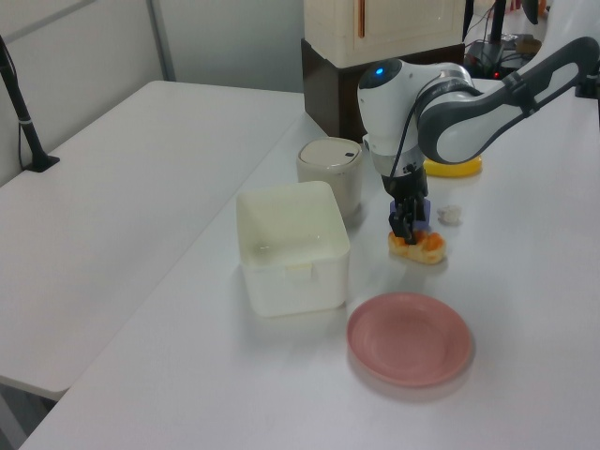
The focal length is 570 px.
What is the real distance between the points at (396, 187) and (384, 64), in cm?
21.6
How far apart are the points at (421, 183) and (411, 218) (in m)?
0.077
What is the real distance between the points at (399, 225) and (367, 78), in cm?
27.3
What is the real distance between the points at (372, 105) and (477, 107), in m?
0.159
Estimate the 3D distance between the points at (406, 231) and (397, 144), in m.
0.178
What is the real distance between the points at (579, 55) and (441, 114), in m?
0.189
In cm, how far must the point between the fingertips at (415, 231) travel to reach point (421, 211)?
3.9
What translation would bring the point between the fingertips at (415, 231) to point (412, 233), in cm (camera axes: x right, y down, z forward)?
-1.6, 0.5, -4.3
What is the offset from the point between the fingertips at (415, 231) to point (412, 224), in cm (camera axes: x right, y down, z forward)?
-1.9, -1.3, -6.1
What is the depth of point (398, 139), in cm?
90.6
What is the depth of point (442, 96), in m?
0.823
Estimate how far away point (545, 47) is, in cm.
76.8
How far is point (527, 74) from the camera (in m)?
0.765
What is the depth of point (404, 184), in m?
0.974
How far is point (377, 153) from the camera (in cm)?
93.8
